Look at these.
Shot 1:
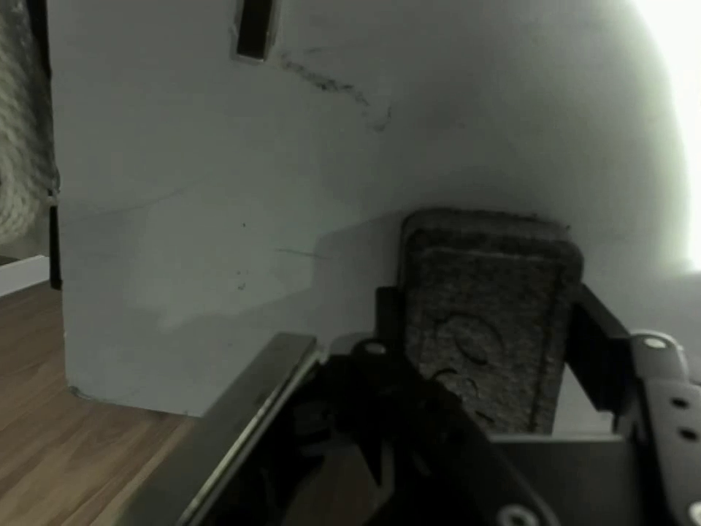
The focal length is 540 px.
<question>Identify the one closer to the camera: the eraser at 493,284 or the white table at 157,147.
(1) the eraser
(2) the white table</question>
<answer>1</answer>
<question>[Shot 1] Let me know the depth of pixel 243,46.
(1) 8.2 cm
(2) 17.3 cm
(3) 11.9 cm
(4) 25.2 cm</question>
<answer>2</answer>
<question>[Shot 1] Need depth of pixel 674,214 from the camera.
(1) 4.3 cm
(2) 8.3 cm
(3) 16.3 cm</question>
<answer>3</answer>
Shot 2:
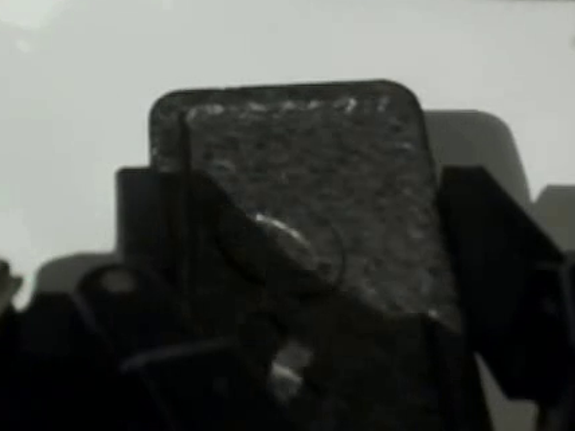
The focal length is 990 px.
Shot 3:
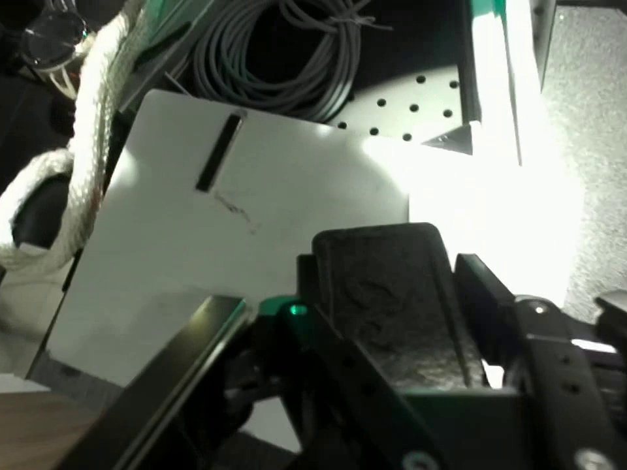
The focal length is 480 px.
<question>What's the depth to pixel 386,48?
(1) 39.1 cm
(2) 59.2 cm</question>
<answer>1</answer>
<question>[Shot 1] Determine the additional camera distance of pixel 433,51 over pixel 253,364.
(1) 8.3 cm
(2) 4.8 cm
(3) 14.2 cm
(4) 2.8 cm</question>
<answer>2</answer>
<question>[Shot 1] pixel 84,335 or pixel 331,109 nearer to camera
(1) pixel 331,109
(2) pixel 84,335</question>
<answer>1</answer>
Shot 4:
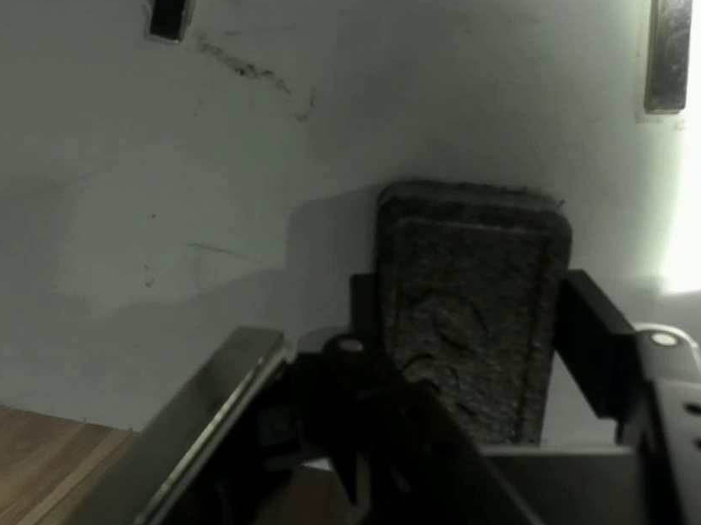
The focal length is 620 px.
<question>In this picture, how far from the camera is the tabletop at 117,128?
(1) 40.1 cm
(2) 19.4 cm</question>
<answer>2</answer>
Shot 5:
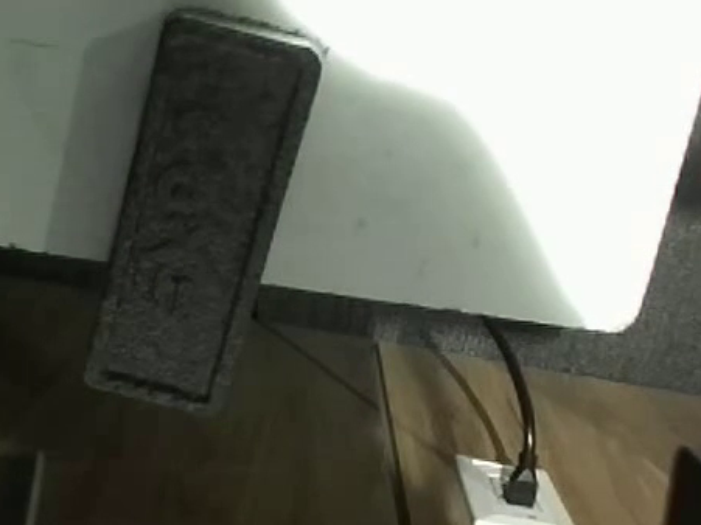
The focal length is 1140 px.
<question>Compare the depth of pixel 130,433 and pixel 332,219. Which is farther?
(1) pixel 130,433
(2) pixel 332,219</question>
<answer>1</answer>
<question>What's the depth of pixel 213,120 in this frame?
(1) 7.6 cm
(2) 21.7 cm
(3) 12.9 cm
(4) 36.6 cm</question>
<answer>4</answer>
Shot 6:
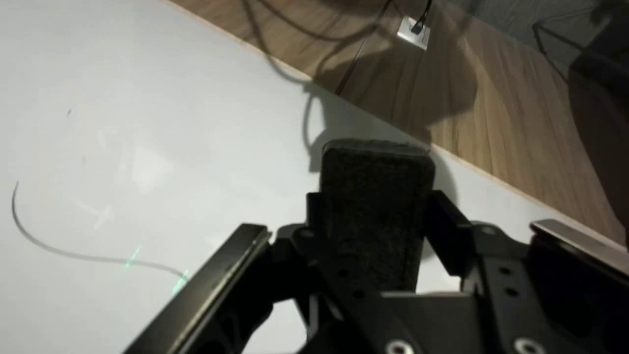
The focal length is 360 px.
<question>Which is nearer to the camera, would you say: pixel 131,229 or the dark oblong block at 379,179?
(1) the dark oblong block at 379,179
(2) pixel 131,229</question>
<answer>1</answer>
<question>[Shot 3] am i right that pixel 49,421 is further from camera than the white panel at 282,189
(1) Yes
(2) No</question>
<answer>1</answer>
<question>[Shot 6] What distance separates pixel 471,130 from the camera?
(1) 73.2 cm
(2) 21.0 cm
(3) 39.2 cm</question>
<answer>1</answer>
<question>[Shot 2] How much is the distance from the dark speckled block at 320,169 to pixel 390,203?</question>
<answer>1.3 cm</answer>
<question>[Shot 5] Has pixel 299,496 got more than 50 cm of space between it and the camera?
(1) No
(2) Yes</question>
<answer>2</answer>
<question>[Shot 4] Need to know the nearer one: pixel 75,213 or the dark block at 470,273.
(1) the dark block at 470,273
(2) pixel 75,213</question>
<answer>1</answer>
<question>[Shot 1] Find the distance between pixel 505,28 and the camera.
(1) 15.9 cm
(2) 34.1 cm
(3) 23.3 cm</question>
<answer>1</answer>
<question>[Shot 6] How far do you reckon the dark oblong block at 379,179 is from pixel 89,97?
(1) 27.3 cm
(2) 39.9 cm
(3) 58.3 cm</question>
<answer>2</answer>
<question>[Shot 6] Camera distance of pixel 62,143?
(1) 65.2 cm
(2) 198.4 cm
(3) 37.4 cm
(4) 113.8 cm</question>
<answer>3</answer>
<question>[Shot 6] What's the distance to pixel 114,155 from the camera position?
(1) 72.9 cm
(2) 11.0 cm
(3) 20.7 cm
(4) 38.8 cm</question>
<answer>4</answer>
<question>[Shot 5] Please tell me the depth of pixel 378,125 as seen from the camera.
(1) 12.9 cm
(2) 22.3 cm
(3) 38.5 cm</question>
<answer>3</answer>
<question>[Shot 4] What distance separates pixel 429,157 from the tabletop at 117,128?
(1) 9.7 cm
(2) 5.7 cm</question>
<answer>1</answer>
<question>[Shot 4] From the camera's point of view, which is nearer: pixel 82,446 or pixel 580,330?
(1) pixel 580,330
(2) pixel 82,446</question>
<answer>1</answer>
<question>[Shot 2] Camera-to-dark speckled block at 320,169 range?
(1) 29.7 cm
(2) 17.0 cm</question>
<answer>2</answer>
